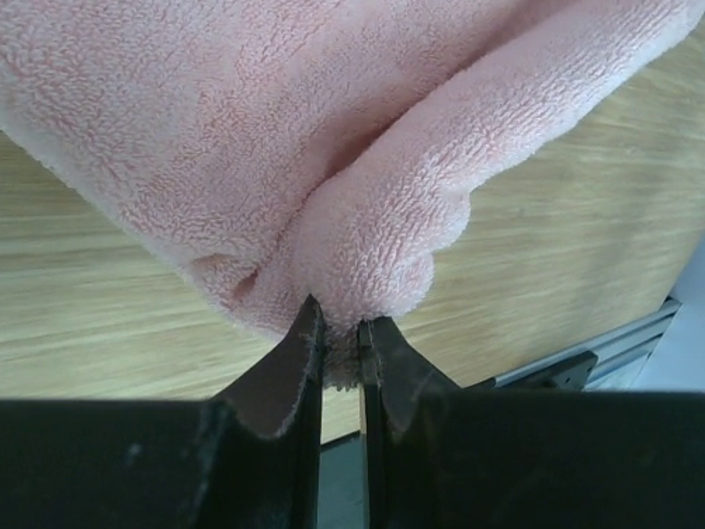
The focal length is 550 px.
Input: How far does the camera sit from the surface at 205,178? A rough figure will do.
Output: The surface at 205,178 sits about 15 cm away.
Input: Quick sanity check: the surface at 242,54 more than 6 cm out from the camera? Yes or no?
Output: Yes.
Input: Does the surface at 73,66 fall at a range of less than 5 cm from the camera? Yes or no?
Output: No.
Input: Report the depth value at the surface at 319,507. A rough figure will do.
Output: Looks like 31 cm.
